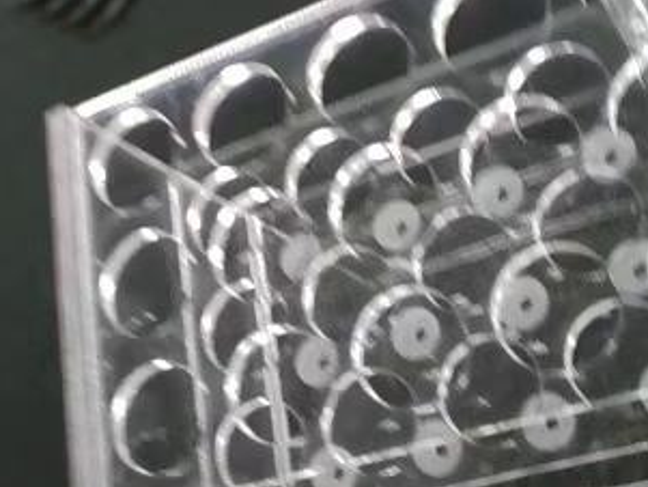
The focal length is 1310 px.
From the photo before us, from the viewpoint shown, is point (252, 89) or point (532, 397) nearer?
point (532, 397)

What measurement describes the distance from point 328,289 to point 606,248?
0.204 ft

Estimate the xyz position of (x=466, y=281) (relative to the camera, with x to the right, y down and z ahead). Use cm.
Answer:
(3.0, 0.8, 27.9)

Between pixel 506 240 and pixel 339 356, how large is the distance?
4.5cm

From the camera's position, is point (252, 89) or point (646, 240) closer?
point (646, 240)

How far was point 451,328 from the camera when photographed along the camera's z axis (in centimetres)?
27.9

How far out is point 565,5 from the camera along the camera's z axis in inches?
11.31

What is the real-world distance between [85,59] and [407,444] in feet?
0.471

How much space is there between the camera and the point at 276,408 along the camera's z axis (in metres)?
0.293

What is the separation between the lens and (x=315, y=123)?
1.012ft

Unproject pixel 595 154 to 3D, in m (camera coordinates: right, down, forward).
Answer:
(0.055, -0.018, 0.274)

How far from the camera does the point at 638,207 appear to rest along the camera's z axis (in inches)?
10.55

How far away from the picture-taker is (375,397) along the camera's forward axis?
0.284 metres

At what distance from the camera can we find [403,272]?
0.940 ft

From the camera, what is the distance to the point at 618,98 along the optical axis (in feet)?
0.904

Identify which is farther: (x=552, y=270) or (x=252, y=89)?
(x=252, y=89)

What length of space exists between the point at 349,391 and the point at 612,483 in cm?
5.8

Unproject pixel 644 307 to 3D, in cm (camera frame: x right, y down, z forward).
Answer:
(6.2, 1.2, 26.2)

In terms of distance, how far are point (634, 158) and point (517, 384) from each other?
0.051 m

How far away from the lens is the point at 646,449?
257 mm

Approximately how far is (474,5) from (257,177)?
6.4 cm
